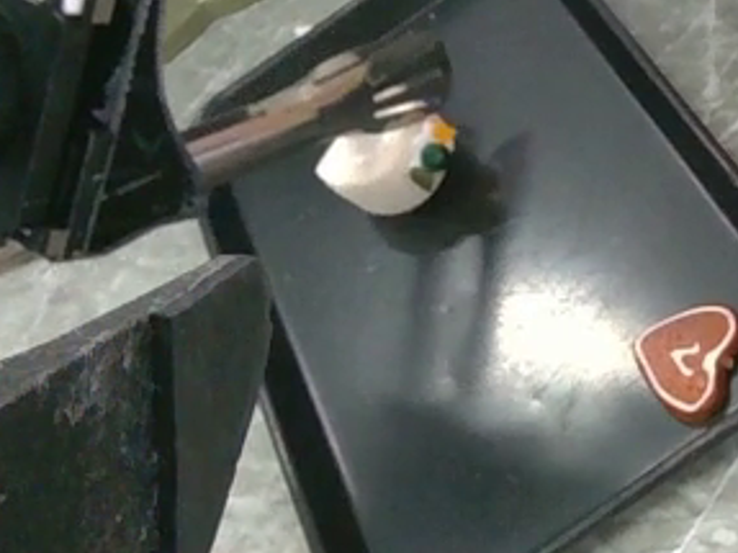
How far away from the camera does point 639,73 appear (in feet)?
1.729

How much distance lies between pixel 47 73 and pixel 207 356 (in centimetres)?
25.8

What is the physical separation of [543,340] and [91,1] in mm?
246

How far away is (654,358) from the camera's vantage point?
1.530 ft

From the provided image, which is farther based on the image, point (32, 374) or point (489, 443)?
point (489, 443)

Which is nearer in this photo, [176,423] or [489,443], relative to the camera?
[176,423]

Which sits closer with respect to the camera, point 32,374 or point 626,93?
point 32,374

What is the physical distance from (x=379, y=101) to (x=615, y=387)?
16.5cm

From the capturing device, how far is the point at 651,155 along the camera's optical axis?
1.705ft

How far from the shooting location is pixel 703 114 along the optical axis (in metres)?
0.516

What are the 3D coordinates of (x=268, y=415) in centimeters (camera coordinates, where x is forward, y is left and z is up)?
(54.2, 4.2, -6.2)

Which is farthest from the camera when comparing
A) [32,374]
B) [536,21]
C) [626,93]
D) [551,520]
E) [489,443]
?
[536,21]

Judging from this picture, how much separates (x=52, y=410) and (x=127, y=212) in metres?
0.326

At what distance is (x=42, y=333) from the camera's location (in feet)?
2.242

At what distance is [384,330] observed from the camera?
558mm

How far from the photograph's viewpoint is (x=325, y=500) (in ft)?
1.705

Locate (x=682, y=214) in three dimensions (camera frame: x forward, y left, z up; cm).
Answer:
(49.7, -14.3, 2.7)

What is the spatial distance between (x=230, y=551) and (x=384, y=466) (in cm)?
8.3

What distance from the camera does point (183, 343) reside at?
130 mm

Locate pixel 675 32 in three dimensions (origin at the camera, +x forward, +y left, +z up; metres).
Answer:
(0.546, -0.155, 0.124)

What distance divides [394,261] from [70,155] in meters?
0.214

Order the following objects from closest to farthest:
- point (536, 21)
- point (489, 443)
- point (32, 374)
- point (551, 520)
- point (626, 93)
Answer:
1. point (32, 374)
2. point (551, 520)
3. point (489, 443)
4. point (626, 93)
5. point (536, 21)

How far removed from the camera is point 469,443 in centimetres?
50.7
